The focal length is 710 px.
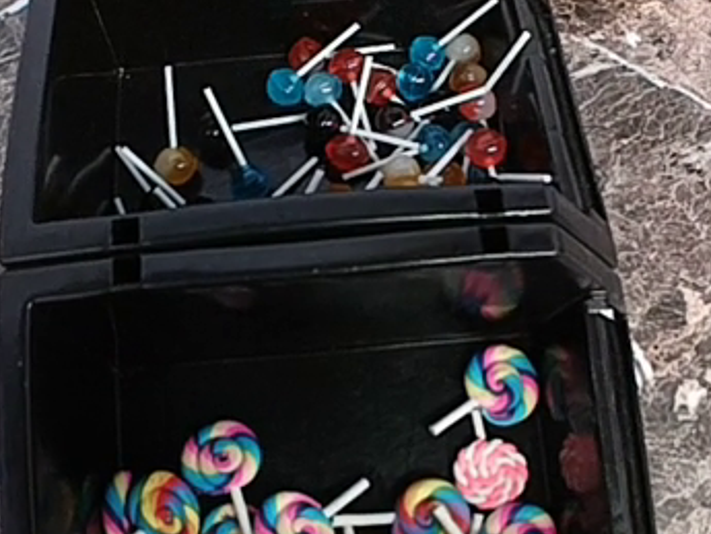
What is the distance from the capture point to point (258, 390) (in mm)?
231

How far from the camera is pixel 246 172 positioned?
245mm

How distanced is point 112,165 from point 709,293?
23.4 cm

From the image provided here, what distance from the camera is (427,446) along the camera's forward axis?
228 millimetres

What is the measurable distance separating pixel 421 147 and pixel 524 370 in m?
0.088

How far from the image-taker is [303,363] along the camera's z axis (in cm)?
23.5

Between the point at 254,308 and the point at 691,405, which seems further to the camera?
the point at 691,405

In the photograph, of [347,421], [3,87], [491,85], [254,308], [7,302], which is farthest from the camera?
[3,87]

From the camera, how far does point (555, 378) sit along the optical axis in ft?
0.732

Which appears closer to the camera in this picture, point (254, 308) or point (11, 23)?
point (254, 308)

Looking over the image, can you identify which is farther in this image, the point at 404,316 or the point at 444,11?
the point at 444,11

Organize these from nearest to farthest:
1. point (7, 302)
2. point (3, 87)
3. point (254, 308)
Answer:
point (7, 302) < point (254, 308) < point (3, 87)

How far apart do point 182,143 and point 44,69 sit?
81 millimetres

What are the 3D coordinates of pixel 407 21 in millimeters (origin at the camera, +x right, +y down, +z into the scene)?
(20, -96, 267)

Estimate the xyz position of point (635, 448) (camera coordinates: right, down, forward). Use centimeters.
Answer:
(8.7, 5.4, 20.3)

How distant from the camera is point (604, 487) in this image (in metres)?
0.188

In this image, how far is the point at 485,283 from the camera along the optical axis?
0.187 meters

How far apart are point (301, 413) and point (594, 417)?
0.094 m

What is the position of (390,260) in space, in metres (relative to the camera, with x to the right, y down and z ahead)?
(0.008, -0.001, 0.169)

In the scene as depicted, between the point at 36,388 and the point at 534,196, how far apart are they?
132 millimetres

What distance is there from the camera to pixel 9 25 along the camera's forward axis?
0.925 feet

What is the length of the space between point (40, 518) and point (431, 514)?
120 mm

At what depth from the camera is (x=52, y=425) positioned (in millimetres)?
164
